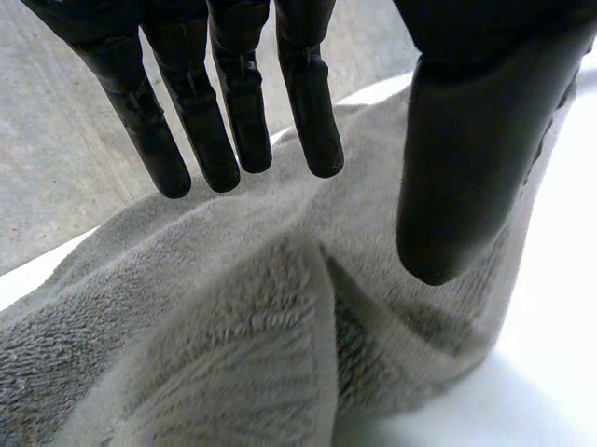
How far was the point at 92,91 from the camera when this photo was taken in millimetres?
560

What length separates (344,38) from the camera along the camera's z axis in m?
0.840

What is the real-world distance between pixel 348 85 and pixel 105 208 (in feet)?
1.940

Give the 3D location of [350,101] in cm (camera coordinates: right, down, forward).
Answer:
(11.2, -27.7, 80.5)

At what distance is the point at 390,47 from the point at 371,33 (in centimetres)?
7.1

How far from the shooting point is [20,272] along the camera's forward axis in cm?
50.5

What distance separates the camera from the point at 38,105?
1.714 ft

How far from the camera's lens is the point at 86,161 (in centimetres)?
56.4

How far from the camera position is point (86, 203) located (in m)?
0.570

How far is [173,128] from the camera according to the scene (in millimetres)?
637

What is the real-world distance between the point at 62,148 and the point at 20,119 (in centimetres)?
6.1

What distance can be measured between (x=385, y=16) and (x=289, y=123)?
41.0 cm

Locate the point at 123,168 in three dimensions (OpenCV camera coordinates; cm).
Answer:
(-28.8, -9.6, 59.7)

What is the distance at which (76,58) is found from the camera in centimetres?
54.3

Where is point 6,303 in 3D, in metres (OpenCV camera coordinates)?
(-0.345, 0.090, 0.427)

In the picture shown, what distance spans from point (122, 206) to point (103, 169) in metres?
0.066

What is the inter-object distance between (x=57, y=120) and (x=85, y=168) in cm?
7.6

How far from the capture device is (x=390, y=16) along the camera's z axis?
91.8 centimetres
